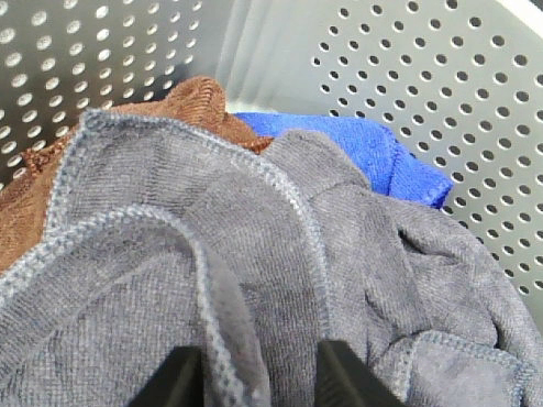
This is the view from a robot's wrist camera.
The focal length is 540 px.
Considering the towel at (124,331) and the blue cloth at (376,149), which is closer to the gripper's fingertip position?
The towel.

In the picture, do the jaws of the gripper sit to the left or to the right of the grey perforated basket at (431,89)?
Left.

Okay, so there's the grey perforated basket at (431,89). Is the towel at (124,331) farther from the camera than that, or closer?
Closer.

To be placed on the grey perforated basket at (431,89), does the towel at (124,331) have to go down or up in the frame?
Up.

